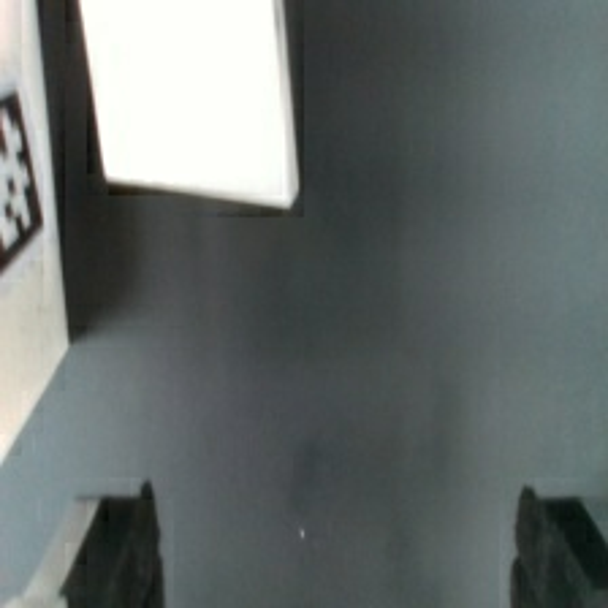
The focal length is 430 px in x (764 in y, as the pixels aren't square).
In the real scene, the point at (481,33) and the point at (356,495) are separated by 79 mm, point to point.
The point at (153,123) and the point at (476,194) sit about 82 mm from each other.
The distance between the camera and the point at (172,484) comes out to 126 mm.
